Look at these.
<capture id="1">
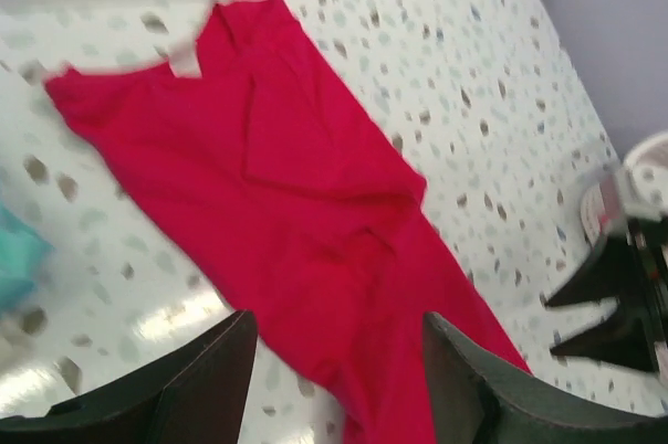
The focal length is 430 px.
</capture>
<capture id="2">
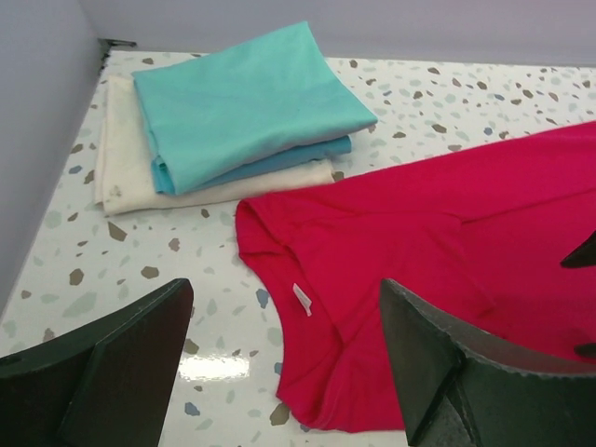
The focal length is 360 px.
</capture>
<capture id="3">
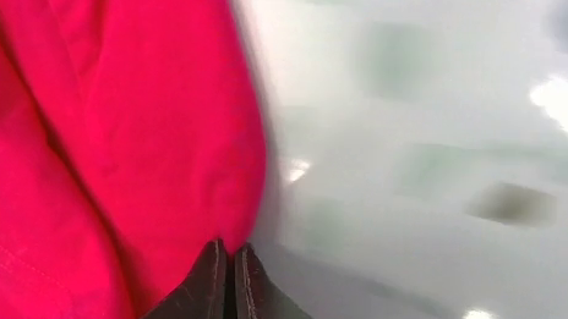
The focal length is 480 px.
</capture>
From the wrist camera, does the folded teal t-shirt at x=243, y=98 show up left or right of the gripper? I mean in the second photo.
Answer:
Left.
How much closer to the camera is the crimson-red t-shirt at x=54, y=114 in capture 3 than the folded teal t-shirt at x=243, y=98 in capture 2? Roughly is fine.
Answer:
0.25 m.
